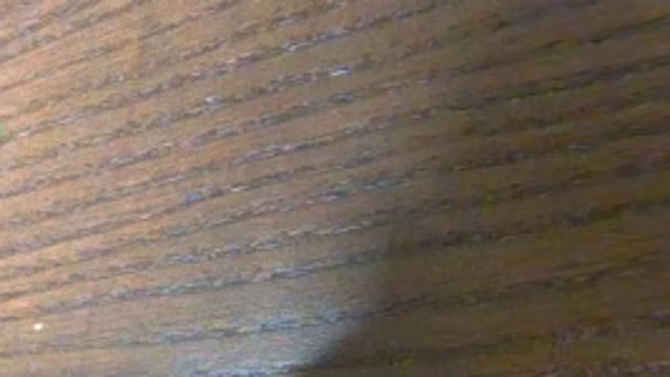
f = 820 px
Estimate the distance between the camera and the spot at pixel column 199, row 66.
104 mm
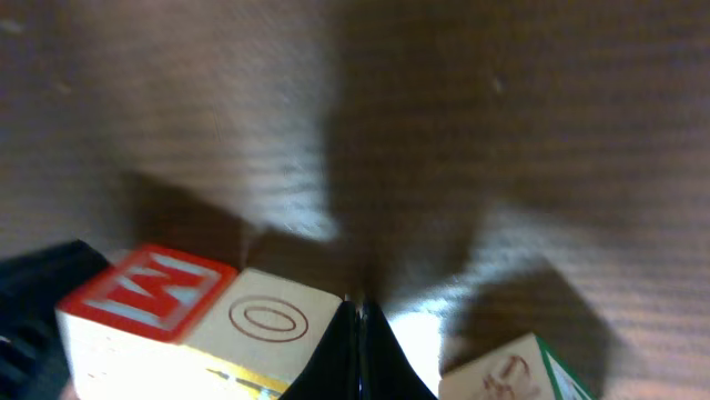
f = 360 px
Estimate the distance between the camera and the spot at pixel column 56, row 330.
88 mm
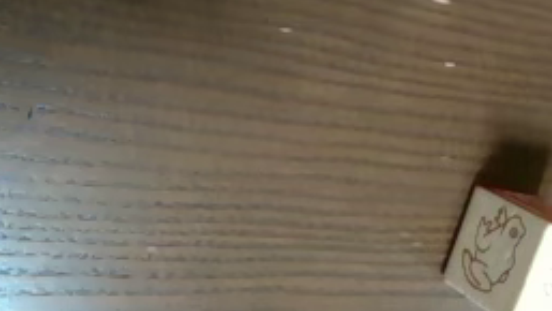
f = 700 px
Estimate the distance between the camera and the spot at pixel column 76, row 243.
151 mm
